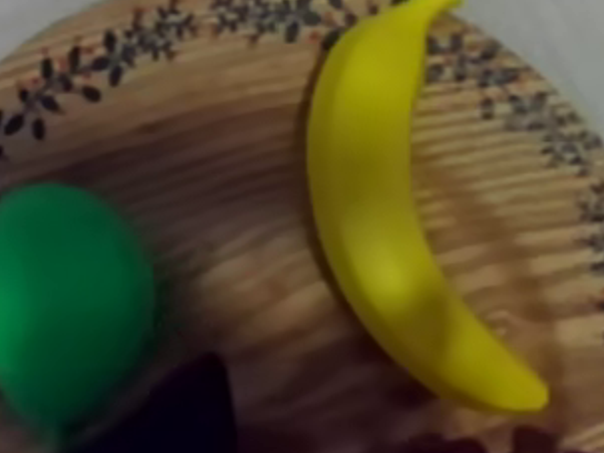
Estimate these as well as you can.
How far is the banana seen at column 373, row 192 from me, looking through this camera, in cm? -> 24.9
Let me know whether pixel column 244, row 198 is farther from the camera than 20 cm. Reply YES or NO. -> YES
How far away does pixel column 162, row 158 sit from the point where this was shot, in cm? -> 28.0
